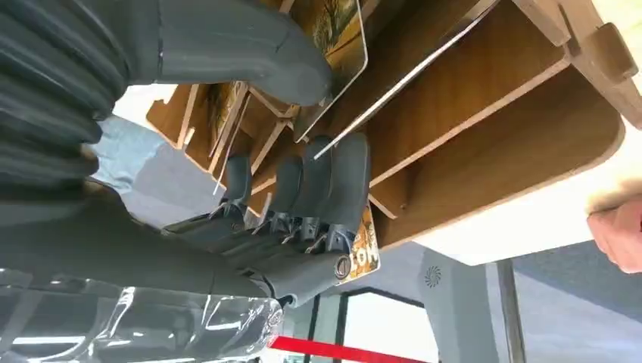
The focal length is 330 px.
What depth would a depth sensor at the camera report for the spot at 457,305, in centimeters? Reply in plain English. That's 120.3cm.
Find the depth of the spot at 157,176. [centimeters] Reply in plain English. 206.3cm or so.
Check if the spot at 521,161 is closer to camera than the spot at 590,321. Yes
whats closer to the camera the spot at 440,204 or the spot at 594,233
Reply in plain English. The spot at 440,204, by the look of it.
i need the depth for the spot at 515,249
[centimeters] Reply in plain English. The camera is 46.8cm from the spot at 515,249.
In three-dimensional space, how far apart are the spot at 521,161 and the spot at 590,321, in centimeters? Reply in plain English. Close to 425.8cm.
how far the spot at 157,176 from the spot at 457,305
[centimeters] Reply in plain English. I get 183.3cm.
